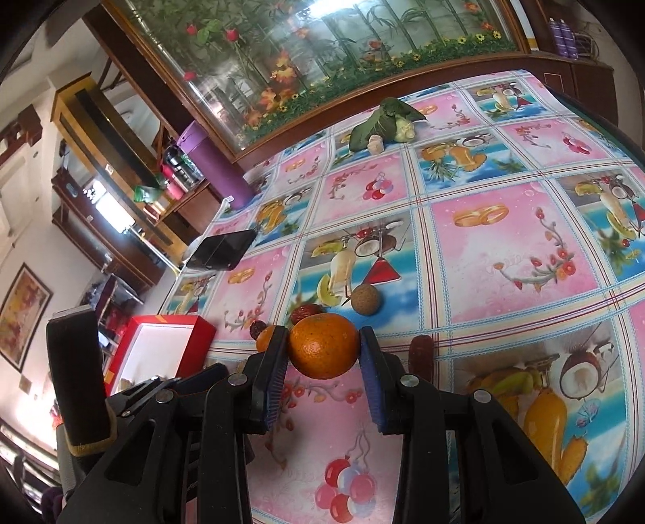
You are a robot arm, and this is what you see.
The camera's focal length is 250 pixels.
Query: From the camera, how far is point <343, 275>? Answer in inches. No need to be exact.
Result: It's 9 in away.
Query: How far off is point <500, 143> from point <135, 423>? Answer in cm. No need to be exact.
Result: Somewhere around 39 cm.
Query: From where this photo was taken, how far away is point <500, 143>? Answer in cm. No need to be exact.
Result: Point <500, 143> sits about 22 cm away.
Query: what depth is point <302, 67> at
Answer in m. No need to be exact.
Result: Point <302, 67> sits about 0.94 m away.
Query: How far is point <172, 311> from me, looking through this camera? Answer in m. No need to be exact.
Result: It's roughly 0.37 m from the lens.
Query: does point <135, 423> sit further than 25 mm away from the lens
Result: yes
